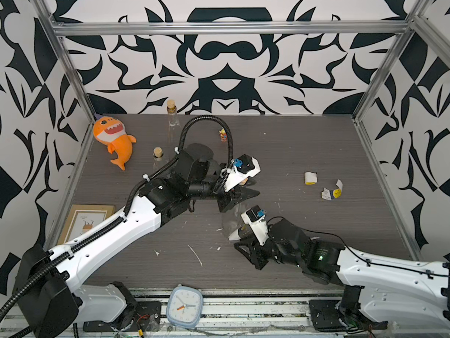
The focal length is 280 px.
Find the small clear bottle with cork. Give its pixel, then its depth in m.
(158, 152), 0.765 m
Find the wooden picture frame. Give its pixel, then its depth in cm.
(80, 217), 92.3 cm
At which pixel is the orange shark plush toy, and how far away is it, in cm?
(117, 141), 106.1 cm
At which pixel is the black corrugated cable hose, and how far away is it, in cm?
(98, 232), 45.3 cm
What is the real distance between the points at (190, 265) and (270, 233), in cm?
33.8
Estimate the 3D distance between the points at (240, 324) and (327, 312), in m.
0.235
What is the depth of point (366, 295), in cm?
63.9
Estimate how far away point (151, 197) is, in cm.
53.3
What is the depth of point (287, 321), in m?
0.751
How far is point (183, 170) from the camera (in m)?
0.559
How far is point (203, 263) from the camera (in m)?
0.846
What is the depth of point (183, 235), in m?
0.910
